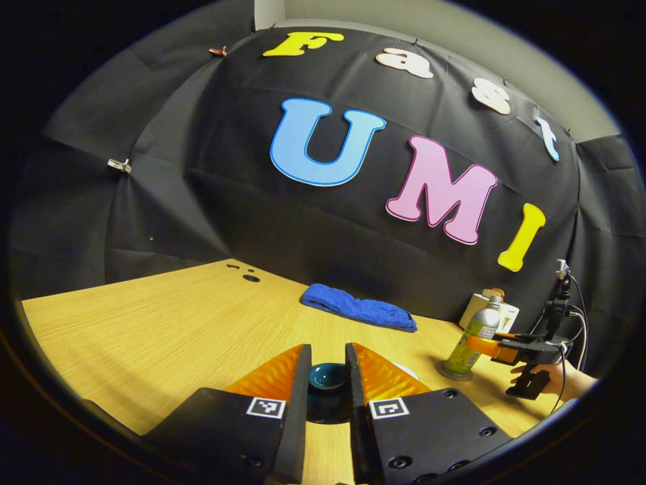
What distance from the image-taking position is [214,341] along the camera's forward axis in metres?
0.261

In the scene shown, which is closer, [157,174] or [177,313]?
[177,313]

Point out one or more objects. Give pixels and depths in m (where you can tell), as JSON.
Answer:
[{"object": "white toaster", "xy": [509, 315], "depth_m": 0.493}, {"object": "folded blue cloth", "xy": [359, 307], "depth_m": 0.615}, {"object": "wooden table", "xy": [167, 323], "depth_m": 0.244}, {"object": "water bottle", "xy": [478, 329]}, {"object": "round coaster", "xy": [453, 372], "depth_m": 0.290}, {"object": "dark teal teacup lid", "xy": [328, 376], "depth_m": 0.109}]

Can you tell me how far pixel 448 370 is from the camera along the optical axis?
0.300 meters

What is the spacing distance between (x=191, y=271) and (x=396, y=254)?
2.067ft

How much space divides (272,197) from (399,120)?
55.1 cm

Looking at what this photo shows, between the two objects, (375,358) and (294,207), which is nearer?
(375,358)

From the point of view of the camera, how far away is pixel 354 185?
668 mm

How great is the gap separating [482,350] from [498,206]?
66.2 centimetres

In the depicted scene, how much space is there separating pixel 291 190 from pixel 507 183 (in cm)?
84.1

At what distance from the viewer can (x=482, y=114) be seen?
590mm

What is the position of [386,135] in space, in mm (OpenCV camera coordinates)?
(212, -420, 641)

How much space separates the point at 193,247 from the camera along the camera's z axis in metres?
0.700

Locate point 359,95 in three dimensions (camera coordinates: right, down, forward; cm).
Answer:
(12.2, -61.7, 61.9)

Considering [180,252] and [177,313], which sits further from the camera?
[180,252]

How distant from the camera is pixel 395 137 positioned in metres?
0.641

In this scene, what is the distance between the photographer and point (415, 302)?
28.12 inches

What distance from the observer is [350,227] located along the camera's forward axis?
69.6 cm
